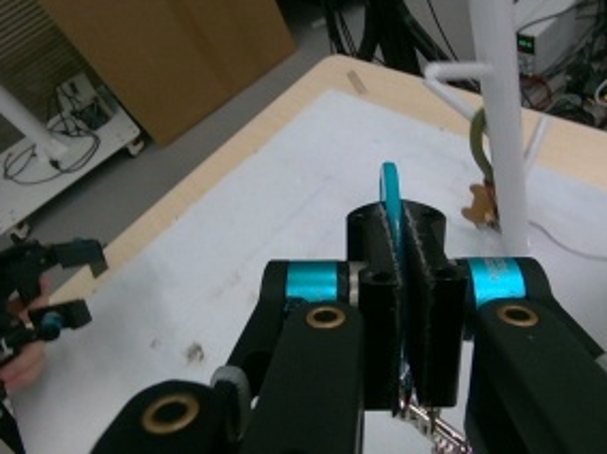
**Question:** Where along the depth axis is the spot at pixel (31, 247), counting from the camera?
**Answer:** The camera is 457 mm from the spot at pixel (31, 247).

**Question:** what depth is the spot at pixel (260, 56) at
**Answer:** The depth is 2009 mm.

**Question:** The white upright pole near (498, 97) vs the spot at pixel (172, 333): is the first one nearer the camera? Write 1 for yes and 0 for no.
**Answer:** 1

**Question:** Estimate the camera's range to the spot at pixel (494, 210).
**Answer:** 372 mm from the camera.

